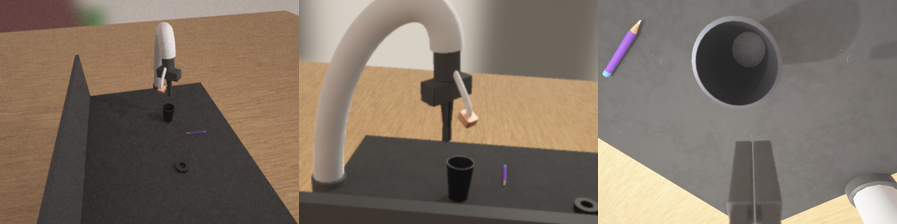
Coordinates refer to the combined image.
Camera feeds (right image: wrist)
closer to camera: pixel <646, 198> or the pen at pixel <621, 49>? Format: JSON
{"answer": "pen at pixel <621, 49>"}
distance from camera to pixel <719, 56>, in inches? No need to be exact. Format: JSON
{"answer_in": 7}
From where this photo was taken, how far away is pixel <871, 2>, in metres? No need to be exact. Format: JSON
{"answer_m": 0.17}
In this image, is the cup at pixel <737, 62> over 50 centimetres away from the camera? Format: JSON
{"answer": false}
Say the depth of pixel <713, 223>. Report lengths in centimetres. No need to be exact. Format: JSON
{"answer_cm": 201}
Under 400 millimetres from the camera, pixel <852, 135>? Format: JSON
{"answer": true}
